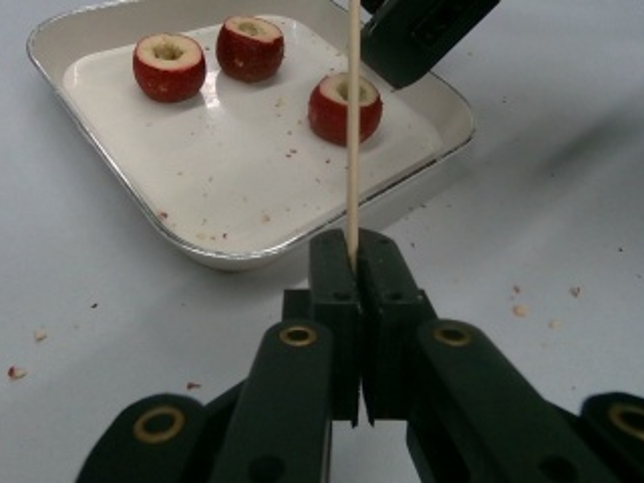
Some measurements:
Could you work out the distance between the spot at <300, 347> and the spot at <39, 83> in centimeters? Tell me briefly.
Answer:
~18.3 cm
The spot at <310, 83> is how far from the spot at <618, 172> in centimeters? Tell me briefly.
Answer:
About 16.1 cm apart.
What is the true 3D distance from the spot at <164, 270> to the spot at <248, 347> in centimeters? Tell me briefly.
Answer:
Best guess: 3.8 cm.
